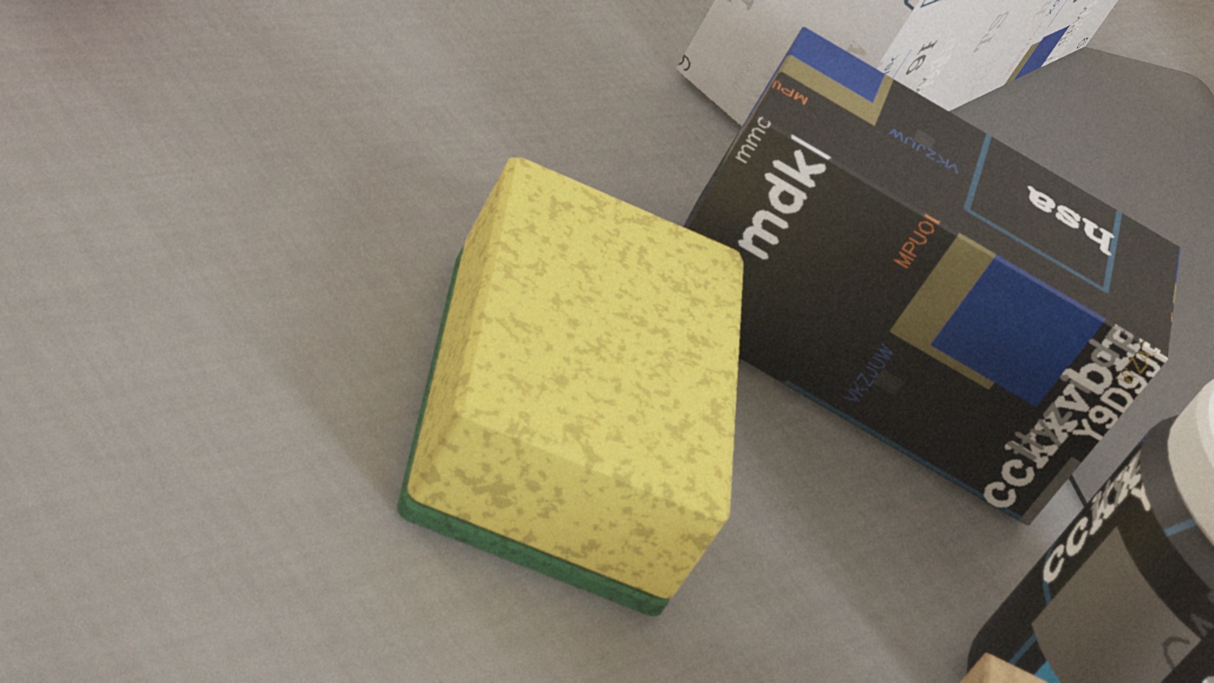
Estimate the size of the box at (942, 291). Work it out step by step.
Physical size ≈ 12.8 cm
Edges: (720, 161), (1130, 402)
Apparent size = √((1130 - 720)² + (402 - 161)²) = 476 px
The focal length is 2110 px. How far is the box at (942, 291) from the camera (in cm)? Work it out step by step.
Distance from the camera = focal length · physical size / apparent size = 2110 · 12.8 / 476 = 56.7 cm
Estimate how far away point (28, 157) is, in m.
0.53
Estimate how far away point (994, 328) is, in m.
0.57
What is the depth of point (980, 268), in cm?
56.0
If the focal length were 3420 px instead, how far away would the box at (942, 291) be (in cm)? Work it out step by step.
Distance from the camera = focal length · physical size / apparent size = 3420 · 12.8 / 476 = 92.0 cm
